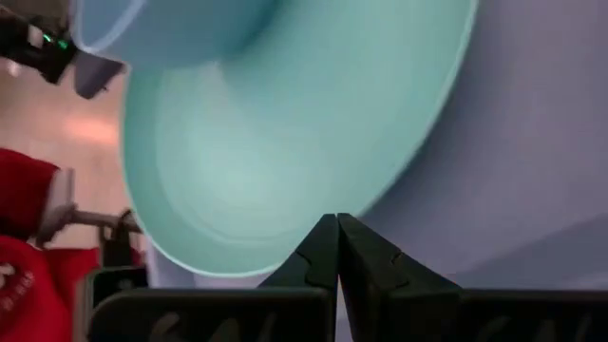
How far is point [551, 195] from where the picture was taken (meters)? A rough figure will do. Roughly 0.10 meters.
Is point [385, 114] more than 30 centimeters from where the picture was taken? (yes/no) No.
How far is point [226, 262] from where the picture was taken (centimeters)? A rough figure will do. About 16 centimeters.
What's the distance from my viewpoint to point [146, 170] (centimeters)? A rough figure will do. Depth: 22 centimeters.
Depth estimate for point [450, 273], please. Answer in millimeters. That's 116 millimeters.
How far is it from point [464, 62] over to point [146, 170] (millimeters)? 208 millimeters
